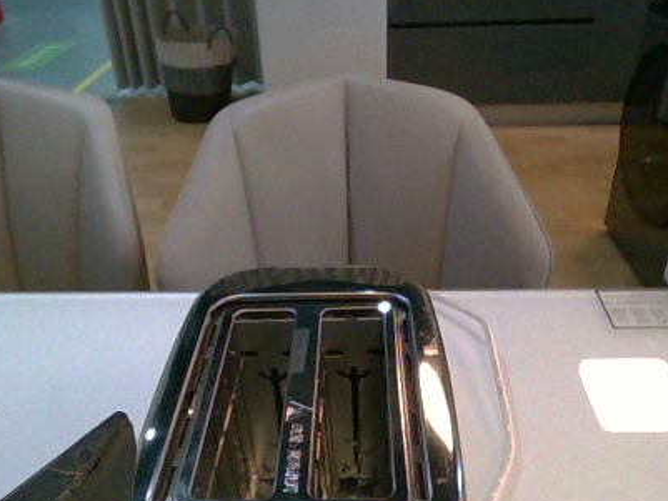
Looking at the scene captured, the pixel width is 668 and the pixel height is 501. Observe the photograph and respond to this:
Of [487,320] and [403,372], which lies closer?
[403,372]

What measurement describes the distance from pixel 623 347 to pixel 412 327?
14.85 inches

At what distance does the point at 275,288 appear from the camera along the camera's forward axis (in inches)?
16.44

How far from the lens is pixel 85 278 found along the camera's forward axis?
3.026 feet

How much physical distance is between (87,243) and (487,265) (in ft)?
1.768

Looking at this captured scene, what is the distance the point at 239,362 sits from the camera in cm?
41.4

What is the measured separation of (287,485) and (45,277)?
79.8cm

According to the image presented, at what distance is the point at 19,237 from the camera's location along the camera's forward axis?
981 millimetres

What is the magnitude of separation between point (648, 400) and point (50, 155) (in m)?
0.808

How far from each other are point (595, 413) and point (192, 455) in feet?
1.341

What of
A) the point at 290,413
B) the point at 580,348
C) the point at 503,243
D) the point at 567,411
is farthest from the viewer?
the point at 503,243

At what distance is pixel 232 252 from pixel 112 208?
0.167 metres

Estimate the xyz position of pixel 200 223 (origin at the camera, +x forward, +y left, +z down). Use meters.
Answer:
(0.841, 0.167, -0.033)

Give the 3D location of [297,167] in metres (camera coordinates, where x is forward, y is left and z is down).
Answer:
(0.914, 0.049, -0.112)

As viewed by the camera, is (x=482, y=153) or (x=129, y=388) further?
(x=482, y=153)

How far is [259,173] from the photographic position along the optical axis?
2.954ft

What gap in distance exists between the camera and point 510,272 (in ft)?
2.791

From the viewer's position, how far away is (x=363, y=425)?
17.50 inches

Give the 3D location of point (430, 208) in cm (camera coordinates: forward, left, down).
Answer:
(90.9, -13.2, -5.6)

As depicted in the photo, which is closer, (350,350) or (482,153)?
(350,350)

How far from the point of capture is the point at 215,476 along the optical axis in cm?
32.6

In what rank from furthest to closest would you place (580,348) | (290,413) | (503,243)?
(503,243) > (580,348) > (290,413)

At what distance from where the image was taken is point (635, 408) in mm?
583
